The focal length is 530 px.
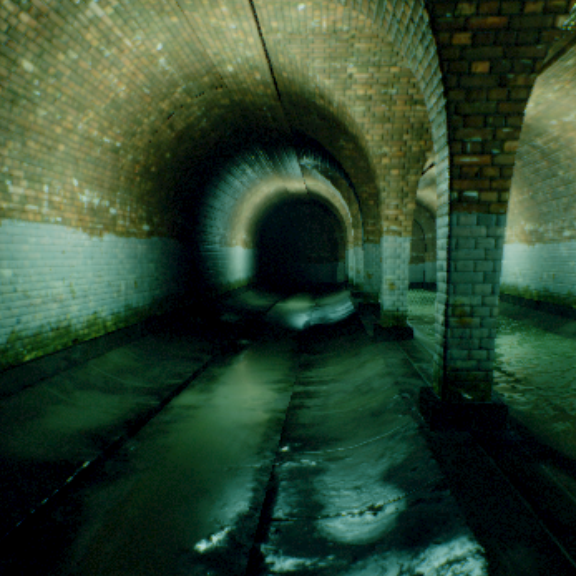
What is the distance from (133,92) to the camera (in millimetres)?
8149

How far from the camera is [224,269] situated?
1895 centimetres

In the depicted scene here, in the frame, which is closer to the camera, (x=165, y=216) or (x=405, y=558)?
(x=405, y=558)

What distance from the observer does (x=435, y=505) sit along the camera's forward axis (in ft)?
10.3

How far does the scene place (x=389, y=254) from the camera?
9359 mm

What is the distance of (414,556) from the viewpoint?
2.77 m

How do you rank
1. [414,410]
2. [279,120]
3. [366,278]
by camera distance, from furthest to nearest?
1. [366,278]
2. [279,120]
3. [414,410]

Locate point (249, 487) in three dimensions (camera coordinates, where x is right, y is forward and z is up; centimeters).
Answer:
(-33, 439, -172)

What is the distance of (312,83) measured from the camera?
8825mm

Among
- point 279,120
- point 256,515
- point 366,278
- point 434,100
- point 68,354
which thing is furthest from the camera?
point 366,278

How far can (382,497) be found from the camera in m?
3.59

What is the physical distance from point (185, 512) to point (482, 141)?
146 inches

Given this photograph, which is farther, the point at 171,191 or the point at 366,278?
the point at 366,278

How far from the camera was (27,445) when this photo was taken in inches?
193

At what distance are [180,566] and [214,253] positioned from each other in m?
14.4

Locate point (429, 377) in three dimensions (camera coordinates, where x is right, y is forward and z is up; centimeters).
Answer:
(174, 641, -113)

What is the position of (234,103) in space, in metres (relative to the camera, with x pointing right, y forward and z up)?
(-1.00, 10.68, 3.44)

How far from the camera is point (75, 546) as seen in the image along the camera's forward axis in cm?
347

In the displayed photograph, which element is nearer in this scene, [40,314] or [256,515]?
[256,515]

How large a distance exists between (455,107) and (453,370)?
2.10m

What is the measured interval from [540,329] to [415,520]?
11081 mm

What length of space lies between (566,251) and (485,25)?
10.8 metres

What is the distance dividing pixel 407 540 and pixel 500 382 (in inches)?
203
